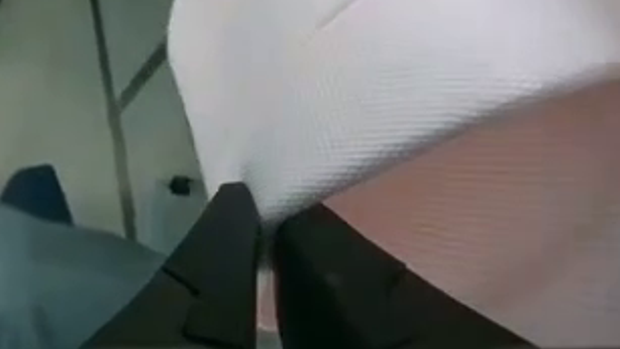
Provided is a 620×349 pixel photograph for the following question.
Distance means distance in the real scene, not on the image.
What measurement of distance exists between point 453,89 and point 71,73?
2.820 metres

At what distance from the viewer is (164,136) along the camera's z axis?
2044 mm

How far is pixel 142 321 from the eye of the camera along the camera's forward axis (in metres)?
0.063

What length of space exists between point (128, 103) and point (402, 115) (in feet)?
7.425

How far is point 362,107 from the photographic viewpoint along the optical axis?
94mm

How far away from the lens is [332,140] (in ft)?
0.311

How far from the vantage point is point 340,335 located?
7.3cm

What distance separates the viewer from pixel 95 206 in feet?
7.825

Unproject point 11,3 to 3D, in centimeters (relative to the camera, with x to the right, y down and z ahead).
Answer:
(-166.9, -95.2, 341.5)

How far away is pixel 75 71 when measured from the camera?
264.0 cm

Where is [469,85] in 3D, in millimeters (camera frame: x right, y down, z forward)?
(20, -12, 89)

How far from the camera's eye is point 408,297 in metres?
0.073

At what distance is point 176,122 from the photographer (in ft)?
6.549

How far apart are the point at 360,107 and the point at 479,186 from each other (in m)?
0.047

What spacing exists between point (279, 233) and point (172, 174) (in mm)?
1947

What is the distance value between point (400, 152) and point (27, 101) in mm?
3334

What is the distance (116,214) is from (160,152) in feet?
1.177

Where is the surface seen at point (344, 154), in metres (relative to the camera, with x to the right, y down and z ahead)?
(0.004, -0.003, 0.093)
